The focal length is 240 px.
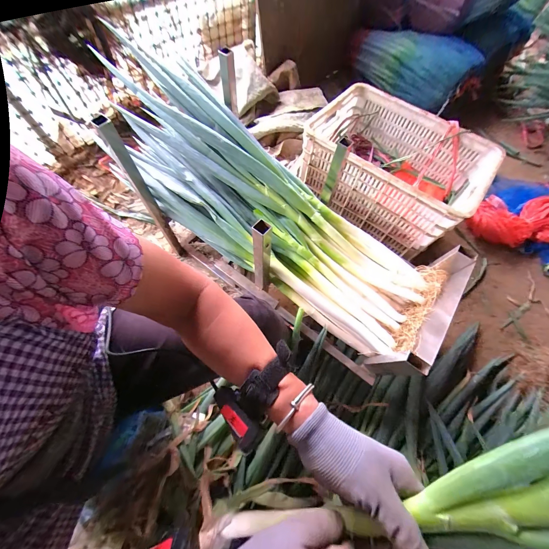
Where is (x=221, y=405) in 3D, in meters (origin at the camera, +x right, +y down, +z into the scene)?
(-0.061, 0.150, 0.276)

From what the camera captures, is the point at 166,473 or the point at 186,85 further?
the point at 186,85

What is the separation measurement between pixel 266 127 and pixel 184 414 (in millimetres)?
1083

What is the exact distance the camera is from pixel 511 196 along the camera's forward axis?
1014 mm

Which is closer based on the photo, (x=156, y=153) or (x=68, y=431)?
(x=68, y=431)

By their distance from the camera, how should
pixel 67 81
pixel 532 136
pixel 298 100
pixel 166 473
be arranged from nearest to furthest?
1. pixel 166 473
2. pixel 67 81
3. pixel 298 100
4. pixel 532 136

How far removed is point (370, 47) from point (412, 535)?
4.976 feet

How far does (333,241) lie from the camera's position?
0.589 metres

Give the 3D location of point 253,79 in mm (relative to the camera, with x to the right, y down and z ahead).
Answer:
(-88, -796, 984)

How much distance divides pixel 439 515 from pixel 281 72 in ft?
4.723

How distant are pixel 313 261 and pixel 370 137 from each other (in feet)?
2.103

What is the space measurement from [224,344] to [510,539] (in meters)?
0.270

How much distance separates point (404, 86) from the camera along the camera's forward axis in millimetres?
1054

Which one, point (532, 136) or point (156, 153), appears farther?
point (532, 136)

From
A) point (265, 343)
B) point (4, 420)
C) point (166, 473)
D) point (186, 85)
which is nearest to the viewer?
point (4, 420)

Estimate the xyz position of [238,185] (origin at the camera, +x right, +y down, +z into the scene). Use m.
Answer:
(-0.085, -0.210, 0.565)

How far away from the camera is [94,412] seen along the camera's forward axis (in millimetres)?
330

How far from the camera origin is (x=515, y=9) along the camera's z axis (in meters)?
1.079

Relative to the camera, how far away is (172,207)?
577mm

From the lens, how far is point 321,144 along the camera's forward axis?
2.336ft

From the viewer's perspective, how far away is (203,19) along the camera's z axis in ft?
3.184

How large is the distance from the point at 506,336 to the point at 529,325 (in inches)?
3.47

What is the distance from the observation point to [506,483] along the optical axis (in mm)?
178
